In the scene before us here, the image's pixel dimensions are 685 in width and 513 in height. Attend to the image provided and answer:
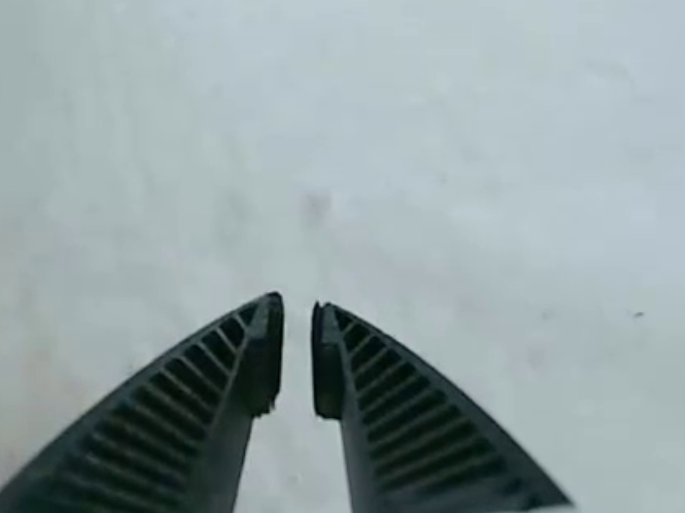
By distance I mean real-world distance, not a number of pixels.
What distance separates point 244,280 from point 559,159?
0.477 feet

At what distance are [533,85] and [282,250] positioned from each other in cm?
14.9

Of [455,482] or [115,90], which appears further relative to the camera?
[115,90]

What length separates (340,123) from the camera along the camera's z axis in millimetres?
310

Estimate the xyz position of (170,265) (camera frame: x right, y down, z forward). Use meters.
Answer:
(-0.061, 0.003, 0.261)

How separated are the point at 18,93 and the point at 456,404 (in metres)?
0.254

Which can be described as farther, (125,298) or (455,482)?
(125,298)

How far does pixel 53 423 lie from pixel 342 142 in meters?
0.152

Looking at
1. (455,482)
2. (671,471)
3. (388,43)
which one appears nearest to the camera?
(455,482)

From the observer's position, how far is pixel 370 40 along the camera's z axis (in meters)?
0.343

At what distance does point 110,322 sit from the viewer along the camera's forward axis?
24.8cm

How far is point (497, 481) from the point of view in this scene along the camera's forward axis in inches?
3.62

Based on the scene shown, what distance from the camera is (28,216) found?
263mm

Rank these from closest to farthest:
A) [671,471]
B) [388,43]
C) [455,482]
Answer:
[455,482]
[671,471]
[388,43]

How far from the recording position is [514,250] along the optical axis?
0.931ft

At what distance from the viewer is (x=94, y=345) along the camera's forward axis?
9.60 inches

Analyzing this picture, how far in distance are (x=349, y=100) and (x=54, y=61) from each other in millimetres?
127

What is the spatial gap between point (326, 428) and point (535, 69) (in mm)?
199

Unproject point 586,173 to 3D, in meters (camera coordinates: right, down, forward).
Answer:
(0.101, -0.035, 0.312)

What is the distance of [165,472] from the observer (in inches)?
3.61

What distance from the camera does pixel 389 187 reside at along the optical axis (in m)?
0.294

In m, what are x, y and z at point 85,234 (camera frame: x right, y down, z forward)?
(-0.092, -0.008, 0.263)
